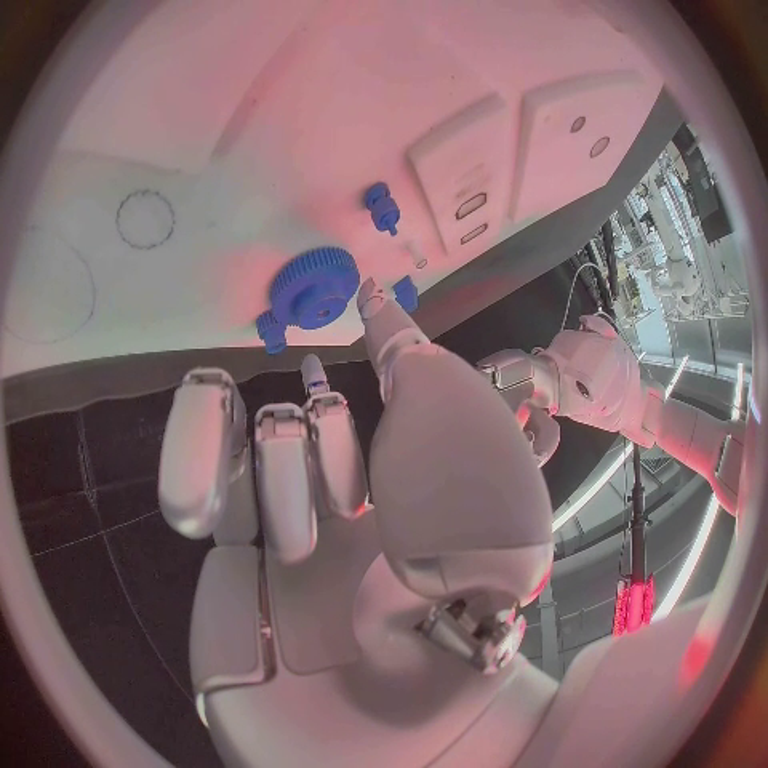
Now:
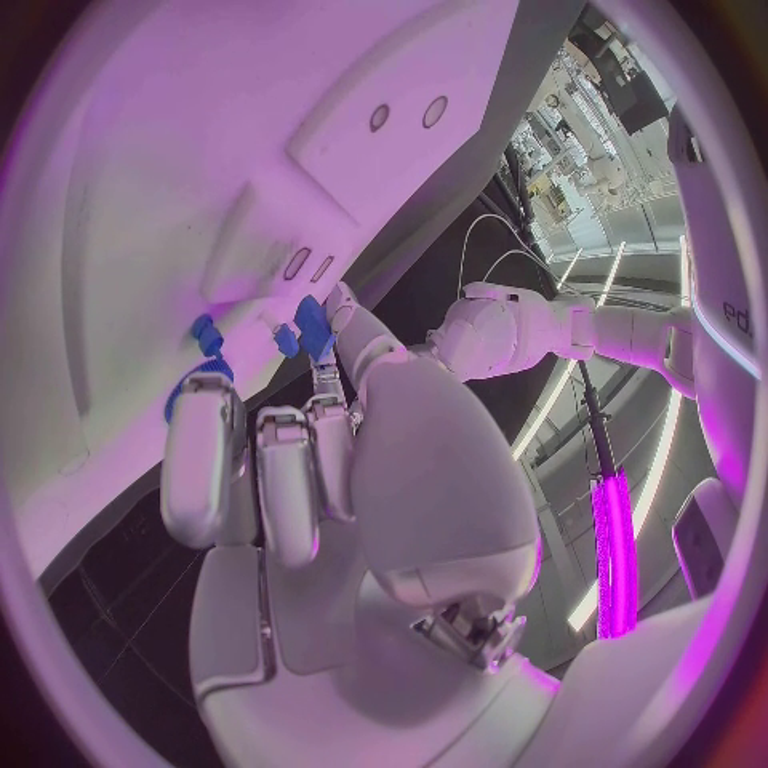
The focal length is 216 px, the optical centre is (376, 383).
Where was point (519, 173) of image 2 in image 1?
[611, 249]
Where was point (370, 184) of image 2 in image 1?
[540, 181]
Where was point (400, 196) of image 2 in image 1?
[542, 212]
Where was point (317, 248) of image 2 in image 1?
[486, 210]
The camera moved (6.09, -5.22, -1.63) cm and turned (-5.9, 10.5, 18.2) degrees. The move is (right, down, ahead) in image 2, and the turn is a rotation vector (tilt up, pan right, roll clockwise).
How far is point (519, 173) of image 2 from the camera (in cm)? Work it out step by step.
Match in image 1: (611, 249)
Lens distortion: too large to triangulate
Depth ≈ 41.8 cm
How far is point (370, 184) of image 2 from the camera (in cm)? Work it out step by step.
Match in image 1: (540, 181)
Lens distortion: too large to triangulate
Depth ≈ 12.2 cm
